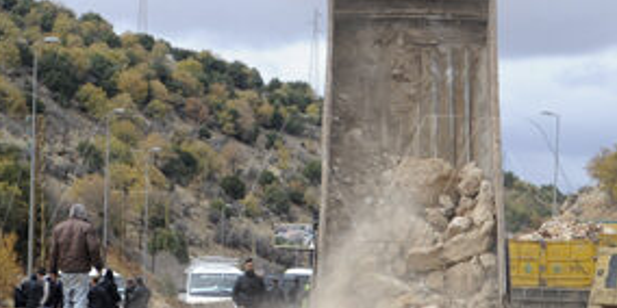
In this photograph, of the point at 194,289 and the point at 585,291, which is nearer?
the point at 585,291

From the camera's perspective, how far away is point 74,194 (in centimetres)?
5889

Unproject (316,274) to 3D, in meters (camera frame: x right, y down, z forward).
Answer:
(0.10, 1.64, 19.52)

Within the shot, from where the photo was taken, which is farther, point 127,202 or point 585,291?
point 127,202

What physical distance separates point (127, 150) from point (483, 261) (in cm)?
5426

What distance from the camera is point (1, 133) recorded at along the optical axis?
215 ft

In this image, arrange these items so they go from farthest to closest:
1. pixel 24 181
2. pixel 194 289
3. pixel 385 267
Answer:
pixel 24 181 → pixel 194 289 → pixel 385 267

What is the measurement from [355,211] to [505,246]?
2.11 metres

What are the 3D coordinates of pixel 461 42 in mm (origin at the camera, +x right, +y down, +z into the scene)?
(2233, -1635, 21030)

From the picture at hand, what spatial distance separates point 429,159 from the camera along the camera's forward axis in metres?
20.2

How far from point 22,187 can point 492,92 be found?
36.5 metres

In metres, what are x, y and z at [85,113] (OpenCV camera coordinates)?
(-12.38, -2.23, 79.04)

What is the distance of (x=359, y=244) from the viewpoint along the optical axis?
19659 millimetres

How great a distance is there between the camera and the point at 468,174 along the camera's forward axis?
20.0m

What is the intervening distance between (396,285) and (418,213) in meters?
1.22

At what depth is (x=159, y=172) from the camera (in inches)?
2932

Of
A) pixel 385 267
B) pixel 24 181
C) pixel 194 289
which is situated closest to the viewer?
pixel 385 267

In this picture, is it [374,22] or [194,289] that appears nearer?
[374,22]

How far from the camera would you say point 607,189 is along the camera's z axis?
68.5m

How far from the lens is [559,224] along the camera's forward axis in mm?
29780

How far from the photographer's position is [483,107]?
20.4 m

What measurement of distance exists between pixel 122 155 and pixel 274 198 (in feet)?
32.0

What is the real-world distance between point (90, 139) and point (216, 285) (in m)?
45.5
